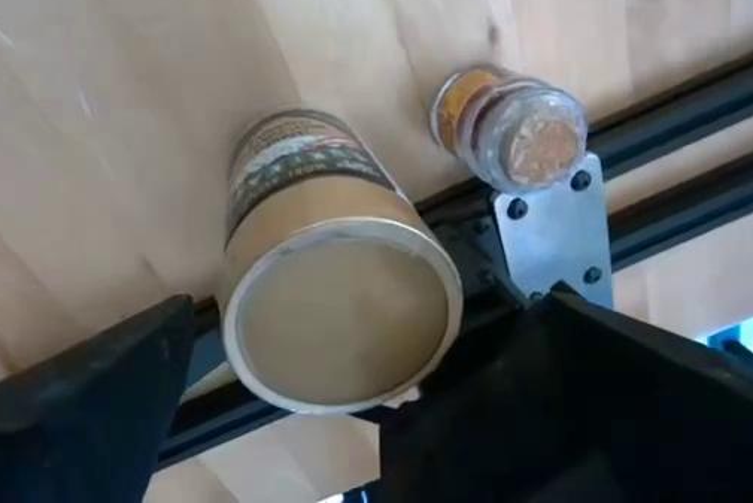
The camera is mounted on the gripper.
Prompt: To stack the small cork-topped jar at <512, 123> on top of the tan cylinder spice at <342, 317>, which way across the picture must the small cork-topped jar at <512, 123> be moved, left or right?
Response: Left

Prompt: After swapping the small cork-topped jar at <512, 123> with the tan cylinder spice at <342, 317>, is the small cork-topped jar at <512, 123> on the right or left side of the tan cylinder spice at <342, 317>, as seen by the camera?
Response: Left

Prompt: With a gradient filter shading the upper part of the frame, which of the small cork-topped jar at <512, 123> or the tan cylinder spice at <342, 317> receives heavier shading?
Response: The small cork-topped jar

